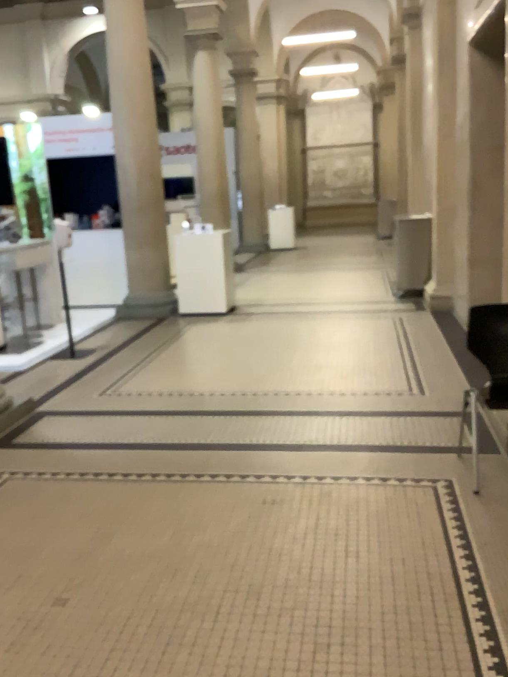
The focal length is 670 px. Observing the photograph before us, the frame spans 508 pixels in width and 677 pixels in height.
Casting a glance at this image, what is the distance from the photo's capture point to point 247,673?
2.11 meters

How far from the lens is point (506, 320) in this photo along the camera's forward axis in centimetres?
347

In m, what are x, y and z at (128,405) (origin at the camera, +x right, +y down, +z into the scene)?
(-0.88, 0.47, 4.73)

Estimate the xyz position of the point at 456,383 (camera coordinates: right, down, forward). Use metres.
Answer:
(1.45, 0.32, 4.84)

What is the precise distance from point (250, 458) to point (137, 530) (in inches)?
35.8

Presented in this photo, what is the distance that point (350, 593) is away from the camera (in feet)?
8.16

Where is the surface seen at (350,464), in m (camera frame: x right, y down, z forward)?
(0.51, 0.67, 3.61)

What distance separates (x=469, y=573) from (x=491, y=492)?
29.3 inches

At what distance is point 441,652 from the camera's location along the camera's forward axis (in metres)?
2.16

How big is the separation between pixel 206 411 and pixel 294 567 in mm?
2010

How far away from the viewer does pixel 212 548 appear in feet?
9.31

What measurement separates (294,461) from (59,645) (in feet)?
5.55

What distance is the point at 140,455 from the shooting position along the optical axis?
389cm

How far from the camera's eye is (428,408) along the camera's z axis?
435 cm

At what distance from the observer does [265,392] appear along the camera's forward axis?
15.8ft

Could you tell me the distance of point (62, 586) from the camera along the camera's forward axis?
2616 millimetres
